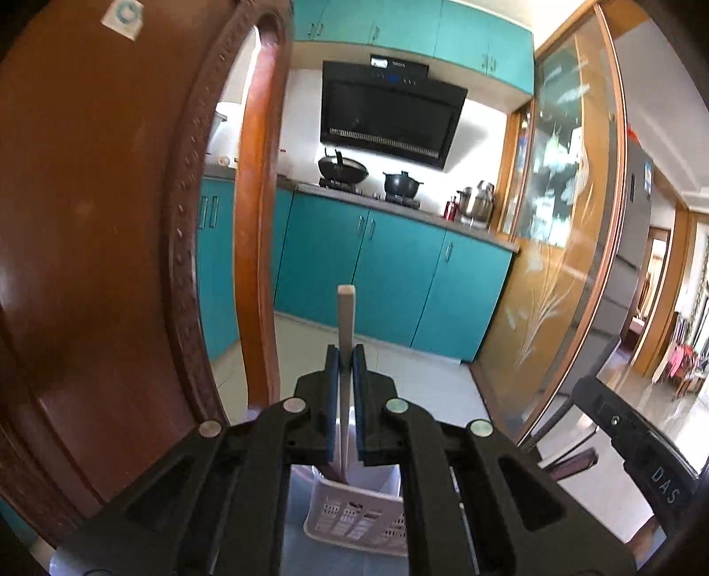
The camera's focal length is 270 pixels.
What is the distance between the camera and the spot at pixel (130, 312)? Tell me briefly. Roughly 0.3 ft.
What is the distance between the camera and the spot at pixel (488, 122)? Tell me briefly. Roughly 4.9 ft.
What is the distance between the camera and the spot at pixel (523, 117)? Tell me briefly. Roughly 4.2 ft.
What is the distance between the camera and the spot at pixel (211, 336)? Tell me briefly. Roughly 3.1 ft.
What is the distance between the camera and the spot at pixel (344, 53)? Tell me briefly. Roughly 4.1 ft.
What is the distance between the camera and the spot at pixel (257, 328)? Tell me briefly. Roughly 0.8 ft.
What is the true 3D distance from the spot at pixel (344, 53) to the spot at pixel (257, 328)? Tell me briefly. Approximately 6.0 ft.
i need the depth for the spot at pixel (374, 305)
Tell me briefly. 4.8 ft, roughly.
